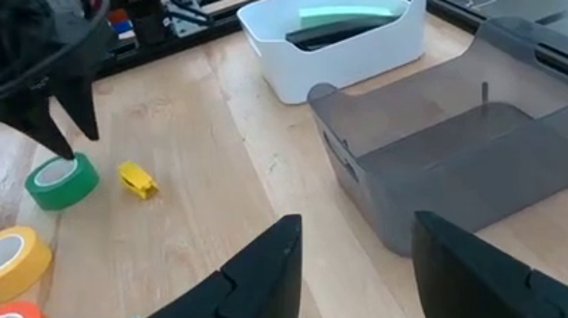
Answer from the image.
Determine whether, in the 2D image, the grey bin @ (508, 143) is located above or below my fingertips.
above
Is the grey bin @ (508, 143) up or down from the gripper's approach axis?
down
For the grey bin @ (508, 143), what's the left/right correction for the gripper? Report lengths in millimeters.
right by 109 mm
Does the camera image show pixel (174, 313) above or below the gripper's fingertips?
below
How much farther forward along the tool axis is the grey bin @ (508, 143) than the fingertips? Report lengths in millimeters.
approx. 165 mm
